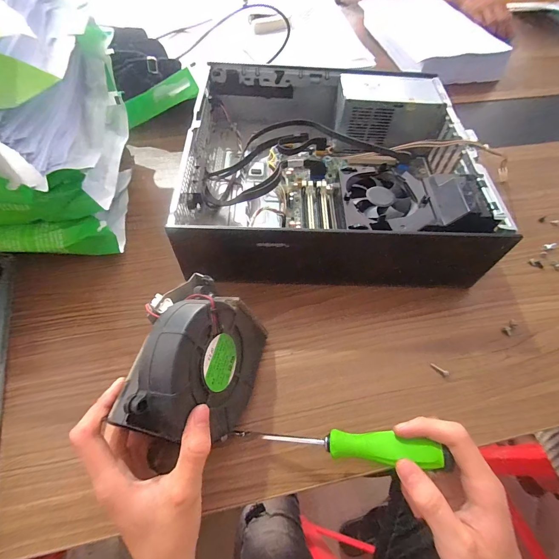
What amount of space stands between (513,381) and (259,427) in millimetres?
285

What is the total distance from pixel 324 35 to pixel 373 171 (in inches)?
18.16

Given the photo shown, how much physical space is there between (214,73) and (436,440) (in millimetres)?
567

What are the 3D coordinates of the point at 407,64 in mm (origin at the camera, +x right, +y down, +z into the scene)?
(296, -497, 728)

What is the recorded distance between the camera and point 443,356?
0.363 metres

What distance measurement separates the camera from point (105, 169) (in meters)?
0.413

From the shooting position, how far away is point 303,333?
36.8 centimetres

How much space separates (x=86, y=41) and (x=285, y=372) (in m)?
0.464

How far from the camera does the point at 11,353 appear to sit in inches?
13.45

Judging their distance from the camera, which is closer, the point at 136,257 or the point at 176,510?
the point at 176,510

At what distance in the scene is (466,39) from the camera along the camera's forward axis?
0.720 metres

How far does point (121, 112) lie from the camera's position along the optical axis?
0.471 m

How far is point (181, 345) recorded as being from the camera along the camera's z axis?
22.5 cm

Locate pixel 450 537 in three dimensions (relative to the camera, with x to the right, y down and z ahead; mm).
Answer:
(117, 176, 215)

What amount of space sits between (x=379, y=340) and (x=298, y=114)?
0.567 meters

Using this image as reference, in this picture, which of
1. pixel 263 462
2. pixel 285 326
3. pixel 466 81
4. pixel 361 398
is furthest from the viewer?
pixel 466 81

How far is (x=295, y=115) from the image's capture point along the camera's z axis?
0.715 m

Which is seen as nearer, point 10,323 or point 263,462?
point 263,462

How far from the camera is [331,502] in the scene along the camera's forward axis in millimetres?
902

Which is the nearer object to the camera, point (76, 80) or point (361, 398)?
point (361, 398)

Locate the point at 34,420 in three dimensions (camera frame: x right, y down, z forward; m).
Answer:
(-0.238, 0.137, 0.306)

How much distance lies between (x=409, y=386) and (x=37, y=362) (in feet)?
1.318

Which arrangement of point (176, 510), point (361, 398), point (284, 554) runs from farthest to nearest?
1. point (284, 554)
2. point (361, 398)
3. point (176, 510)
